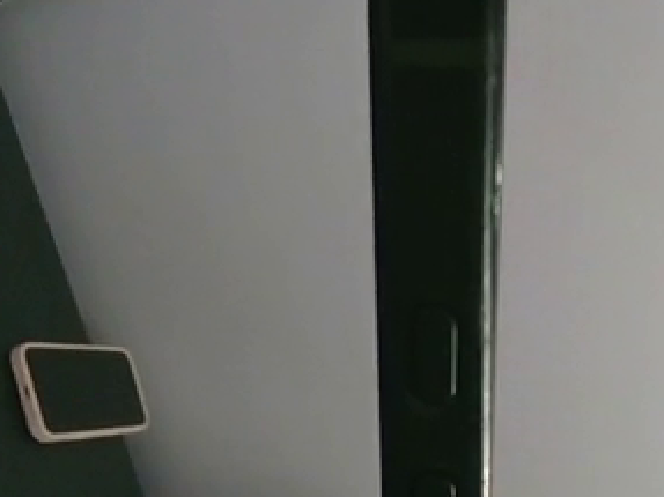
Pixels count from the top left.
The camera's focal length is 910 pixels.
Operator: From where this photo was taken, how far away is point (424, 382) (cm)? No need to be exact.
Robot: 6 centimetres
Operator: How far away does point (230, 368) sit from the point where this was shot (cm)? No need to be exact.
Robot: 84 centimetres
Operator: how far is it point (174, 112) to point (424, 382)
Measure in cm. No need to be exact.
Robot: 81 centimetres
